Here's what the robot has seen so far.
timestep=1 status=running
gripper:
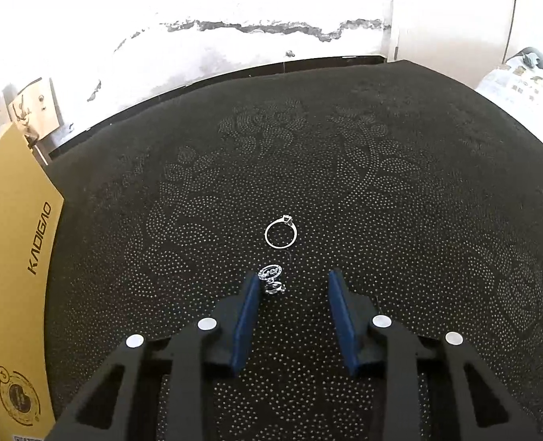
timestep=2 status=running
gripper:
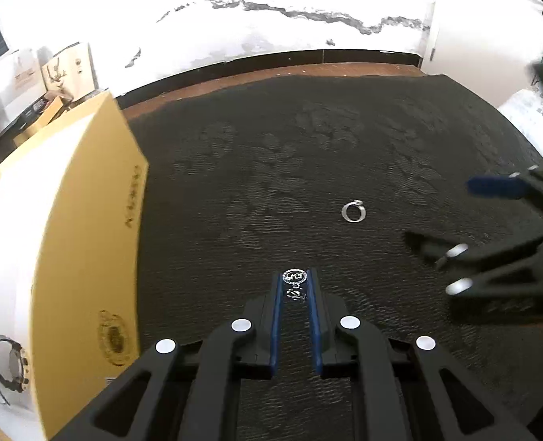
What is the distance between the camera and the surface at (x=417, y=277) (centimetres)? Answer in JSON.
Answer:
{"estimate_cm": 16.8}
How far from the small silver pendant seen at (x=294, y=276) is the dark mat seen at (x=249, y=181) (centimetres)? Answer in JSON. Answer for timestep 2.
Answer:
{"estimate_cm": 13.2}
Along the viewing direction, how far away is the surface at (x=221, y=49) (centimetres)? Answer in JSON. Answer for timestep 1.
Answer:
{"estimate_cm": 113.0}
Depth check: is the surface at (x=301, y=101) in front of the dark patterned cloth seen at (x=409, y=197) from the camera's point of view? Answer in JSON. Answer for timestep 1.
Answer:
{"estimate": false}
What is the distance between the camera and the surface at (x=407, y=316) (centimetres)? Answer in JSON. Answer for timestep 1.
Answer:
{"estimate_cm": 10.6}
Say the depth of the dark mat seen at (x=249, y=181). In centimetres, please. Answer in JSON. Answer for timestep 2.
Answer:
{"estimate_cm": 23.4}
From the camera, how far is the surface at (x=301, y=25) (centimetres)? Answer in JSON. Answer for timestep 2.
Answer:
{"estimate_cm": 110.8}
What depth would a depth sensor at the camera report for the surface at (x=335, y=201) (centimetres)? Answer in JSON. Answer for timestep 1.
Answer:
{"estimate_cm": 15.8}
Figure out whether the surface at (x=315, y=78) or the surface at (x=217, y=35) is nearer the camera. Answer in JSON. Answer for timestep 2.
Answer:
{"estimate": "surface at (x=315, y=78)"}
